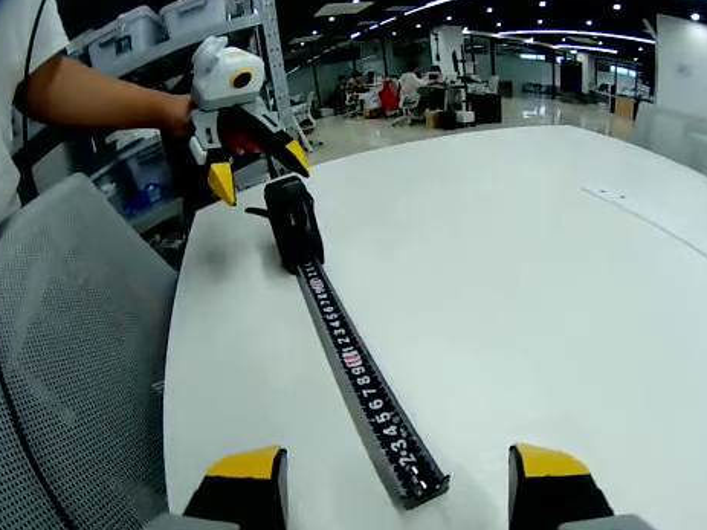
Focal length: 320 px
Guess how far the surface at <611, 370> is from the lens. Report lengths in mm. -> 157 millimeters
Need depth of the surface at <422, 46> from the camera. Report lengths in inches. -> 211 inches
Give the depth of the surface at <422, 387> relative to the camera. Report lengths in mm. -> 188 millimeters
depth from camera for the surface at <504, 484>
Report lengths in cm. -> 12 centimeters
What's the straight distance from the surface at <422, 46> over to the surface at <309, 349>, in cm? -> 694 centimeters
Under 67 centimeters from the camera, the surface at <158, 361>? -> yes
